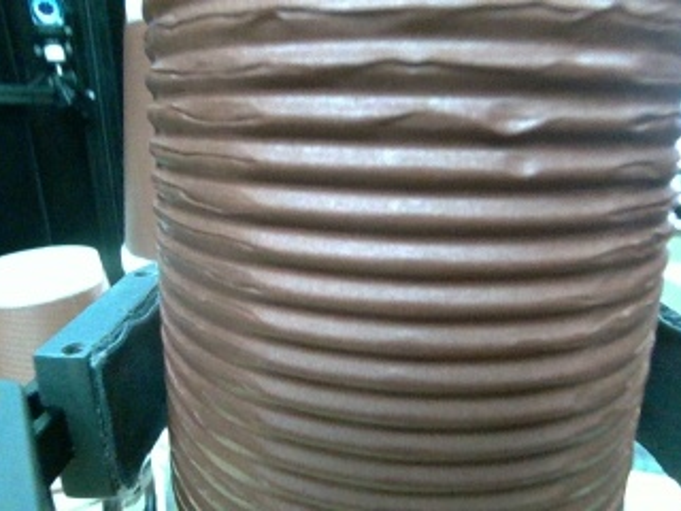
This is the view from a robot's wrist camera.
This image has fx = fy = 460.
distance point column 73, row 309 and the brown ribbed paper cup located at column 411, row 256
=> 0.8 feet.
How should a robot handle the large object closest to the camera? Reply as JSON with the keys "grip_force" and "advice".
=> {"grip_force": "gentle", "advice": "Squeeze the sides lightly and evenly so the ribbed wall doesn't get crushed, and keep it upright."}
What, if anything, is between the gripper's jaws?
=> A brown ribbed paper cup is between the gripper's jaws.
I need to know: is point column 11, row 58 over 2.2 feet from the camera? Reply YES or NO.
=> YES.
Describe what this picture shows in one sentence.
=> A close-up view shows a brown cup with a ribbed, slightly crinkled wall between dark gripper jaws, with more cups and a dark area in the background.
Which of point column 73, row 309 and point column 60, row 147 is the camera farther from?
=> Point column 60, row 147.
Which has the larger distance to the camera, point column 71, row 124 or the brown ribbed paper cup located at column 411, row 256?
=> Point column 71, row 124.
